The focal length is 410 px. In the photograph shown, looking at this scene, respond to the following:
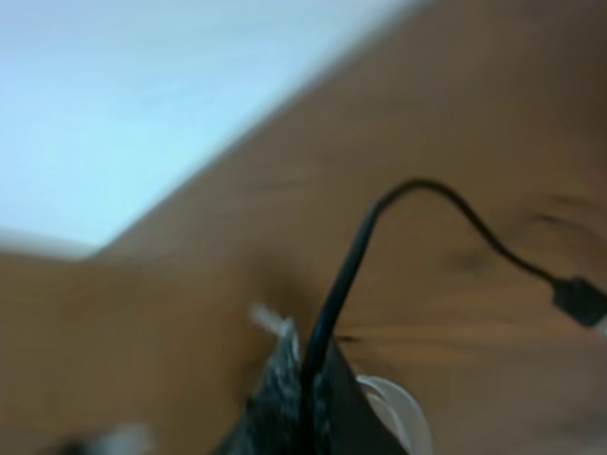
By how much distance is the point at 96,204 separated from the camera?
783mm

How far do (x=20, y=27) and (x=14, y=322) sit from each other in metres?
0.719

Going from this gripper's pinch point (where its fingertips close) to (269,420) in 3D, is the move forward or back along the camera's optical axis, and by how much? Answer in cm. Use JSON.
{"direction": "back", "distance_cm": 3.7}

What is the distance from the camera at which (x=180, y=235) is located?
655 millimetres

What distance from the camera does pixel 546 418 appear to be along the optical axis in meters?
0.250

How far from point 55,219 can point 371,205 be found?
0.727 meters

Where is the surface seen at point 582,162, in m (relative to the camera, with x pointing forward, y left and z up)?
(0.265, -0.179, 0.042)

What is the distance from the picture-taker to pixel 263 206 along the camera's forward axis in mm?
506

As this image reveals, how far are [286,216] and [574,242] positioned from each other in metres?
0.285

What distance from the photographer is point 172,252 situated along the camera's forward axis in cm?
66.6

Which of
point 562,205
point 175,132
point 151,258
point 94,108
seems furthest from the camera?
point 151,258

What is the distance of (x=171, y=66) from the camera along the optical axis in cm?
47.9

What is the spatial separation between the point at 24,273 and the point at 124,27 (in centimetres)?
75.0

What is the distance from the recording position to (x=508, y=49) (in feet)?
1.036

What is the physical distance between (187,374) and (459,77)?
0.482 m

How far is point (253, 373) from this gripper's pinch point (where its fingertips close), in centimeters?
38.6

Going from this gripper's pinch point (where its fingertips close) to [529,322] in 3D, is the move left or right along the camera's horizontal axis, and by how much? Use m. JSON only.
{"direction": "right", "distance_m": 0.149}

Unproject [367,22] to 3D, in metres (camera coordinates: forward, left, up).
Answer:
(0.434, -0.068, 0.218)

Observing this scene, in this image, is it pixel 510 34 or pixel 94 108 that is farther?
pixel 94 108

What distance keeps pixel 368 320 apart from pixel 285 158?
0.227 m

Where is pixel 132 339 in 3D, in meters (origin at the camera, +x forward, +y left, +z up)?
(0.713, 0.301, -0.196)

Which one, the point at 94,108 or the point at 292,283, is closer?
the point at 292,283

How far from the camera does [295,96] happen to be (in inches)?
19.89

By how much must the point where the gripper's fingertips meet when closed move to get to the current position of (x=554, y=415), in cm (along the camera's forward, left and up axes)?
(15.3, -15.3, -7.9)

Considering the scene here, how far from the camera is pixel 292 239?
17.91 inches

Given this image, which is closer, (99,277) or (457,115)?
(457,115)

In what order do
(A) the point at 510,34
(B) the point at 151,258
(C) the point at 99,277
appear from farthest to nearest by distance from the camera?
(C) the point at 99,277
(B) the point at 151,258
(A) the point at 510,34
